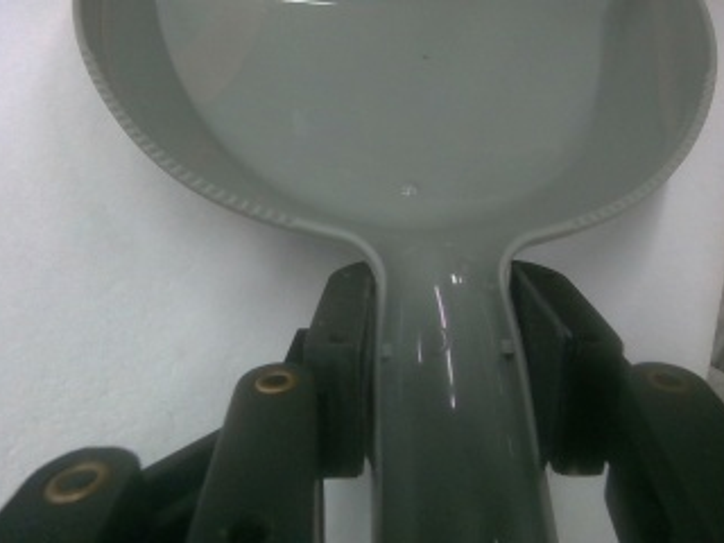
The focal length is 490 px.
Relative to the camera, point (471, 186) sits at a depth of 13 centimeters.
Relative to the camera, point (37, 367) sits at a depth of 13 centimeters.
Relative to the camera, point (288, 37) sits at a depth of 16 centimeters.
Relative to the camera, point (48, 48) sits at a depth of 16 centimeters.
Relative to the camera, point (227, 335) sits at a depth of 13 centimeters.
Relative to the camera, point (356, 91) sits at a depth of 15 centimeters.
